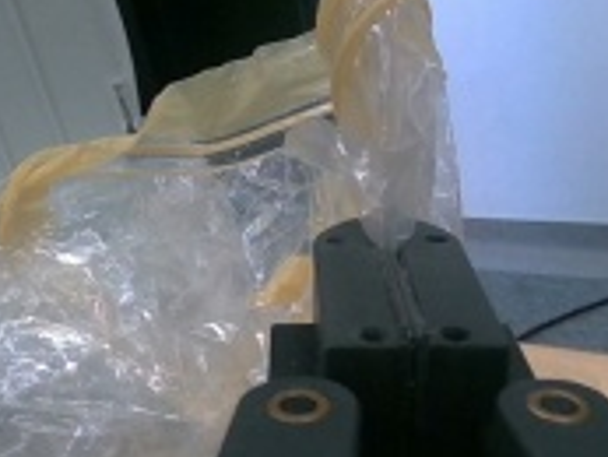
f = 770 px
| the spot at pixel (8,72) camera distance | 40.7 cm |
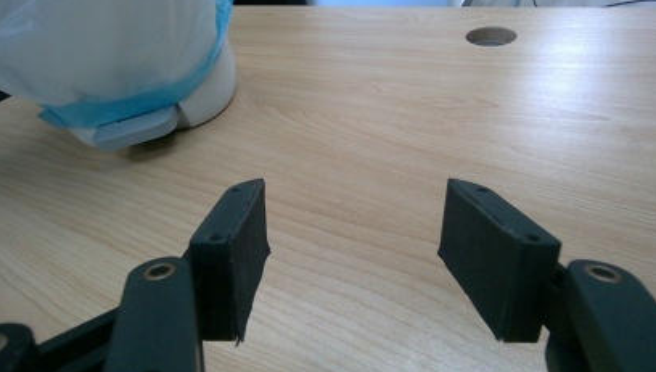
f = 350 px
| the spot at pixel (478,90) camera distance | 30.1 cm |
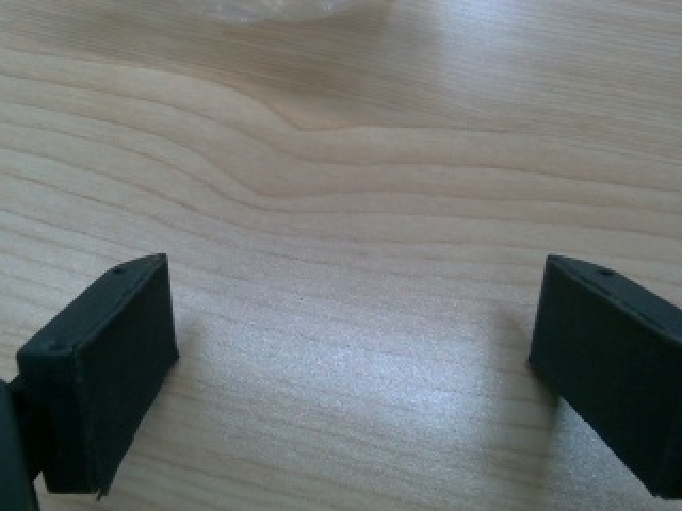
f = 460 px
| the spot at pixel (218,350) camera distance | 10.3 cm |
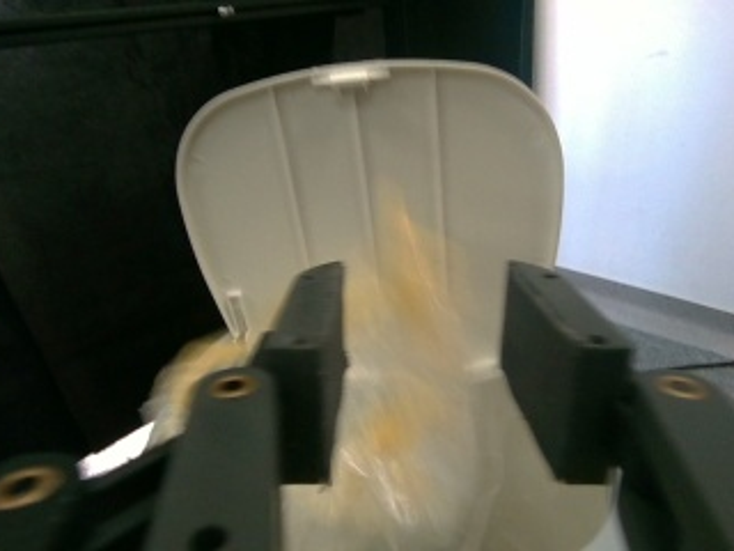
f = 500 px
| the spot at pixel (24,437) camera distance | 106.8 cm |
